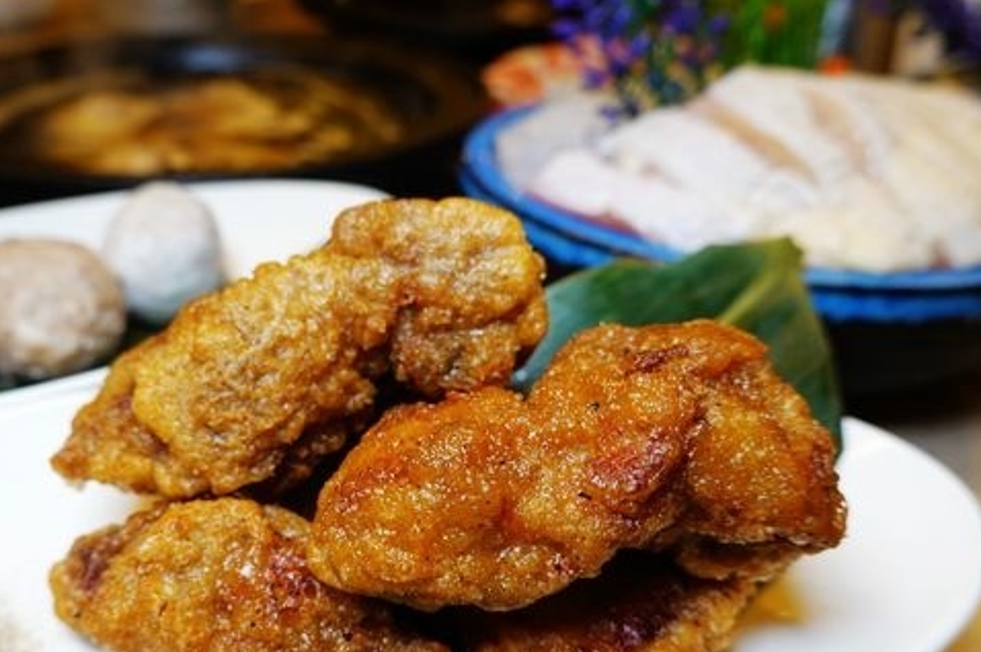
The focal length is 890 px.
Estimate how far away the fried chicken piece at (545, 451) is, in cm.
16.8
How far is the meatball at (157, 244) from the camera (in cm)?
29.3
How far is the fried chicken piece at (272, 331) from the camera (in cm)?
20.6
